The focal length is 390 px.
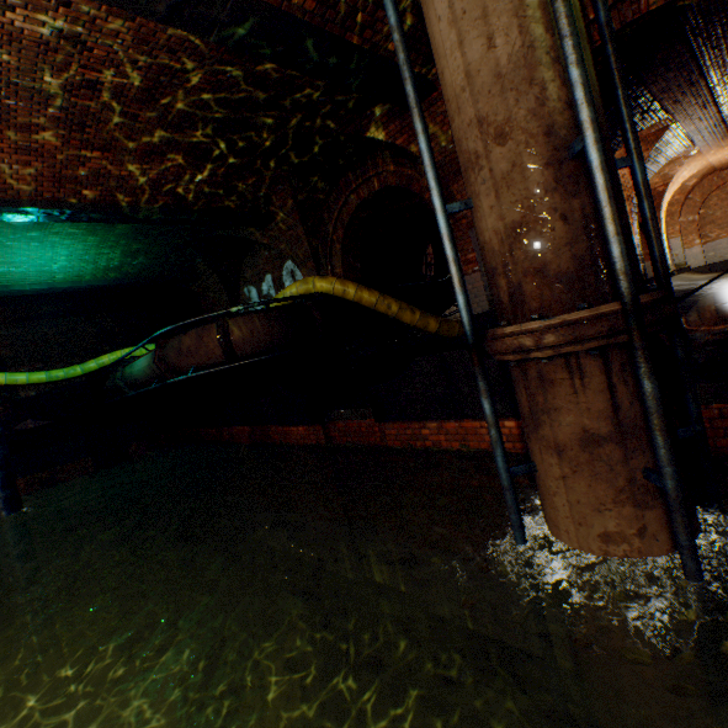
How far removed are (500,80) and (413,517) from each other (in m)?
6.32

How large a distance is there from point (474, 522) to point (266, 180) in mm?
7858

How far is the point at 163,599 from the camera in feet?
38.1

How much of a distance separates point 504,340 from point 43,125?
682 cm

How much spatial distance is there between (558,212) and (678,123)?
12.8 m

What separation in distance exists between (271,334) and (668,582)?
22.6ft

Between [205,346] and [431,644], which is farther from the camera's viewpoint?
[205,346]

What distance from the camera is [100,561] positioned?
12.7 meters

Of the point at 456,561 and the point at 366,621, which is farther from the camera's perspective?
the point at 366,621

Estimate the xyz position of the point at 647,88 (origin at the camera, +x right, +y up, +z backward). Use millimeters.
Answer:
(6083, 5943, -8578)

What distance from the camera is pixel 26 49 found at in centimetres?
417

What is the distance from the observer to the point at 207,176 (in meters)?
7.67

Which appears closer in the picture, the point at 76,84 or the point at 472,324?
the point at 472,324

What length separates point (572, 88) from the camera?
2317mm

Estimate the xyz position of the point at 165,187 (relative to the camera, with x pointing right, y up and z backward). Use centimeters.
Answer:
(-386, 343, -750)

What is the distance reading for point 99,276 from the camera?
11193mm

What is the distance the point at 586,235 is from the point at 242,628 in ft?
34.4

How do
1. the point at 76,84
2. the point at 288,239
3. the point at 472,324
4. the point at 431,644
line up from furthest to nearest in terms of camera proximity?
the point at 288,239, the point at 431,644, the point at 76,84, the point at 472,324

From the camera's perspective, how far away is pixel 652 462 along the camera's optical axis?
8.83ft

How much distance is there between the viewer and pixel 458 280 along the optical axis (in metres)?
3.10

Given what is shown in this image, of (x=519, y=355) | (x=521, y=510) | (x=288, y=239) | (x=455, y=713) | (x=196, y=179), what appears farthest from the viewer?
(x=288, y=239)

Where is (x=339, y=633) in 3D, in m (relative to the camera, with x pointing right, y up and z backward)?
(-0.50, -5.34, -7.89)

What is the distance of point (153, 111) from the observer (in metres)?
5.68
